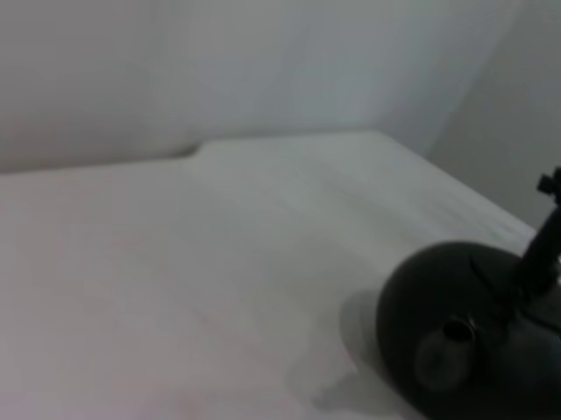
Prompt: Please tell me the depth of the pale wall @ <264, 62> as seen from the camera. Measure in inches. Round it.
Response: ~20 inches

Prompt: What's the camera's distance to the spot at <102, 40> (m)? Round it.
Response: ~0.36 meters

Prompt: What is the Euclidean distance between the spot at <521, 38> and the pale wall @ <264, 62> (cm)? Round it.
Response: ~59 centimeters

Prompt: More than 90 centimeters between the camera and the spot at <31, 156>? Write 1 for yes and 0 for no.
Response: 0

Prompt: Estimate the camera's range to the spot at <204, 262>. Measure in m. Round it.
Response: ~0.35 meters

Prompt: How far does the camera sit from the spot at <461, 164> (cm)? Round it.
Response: ~100 centimeters

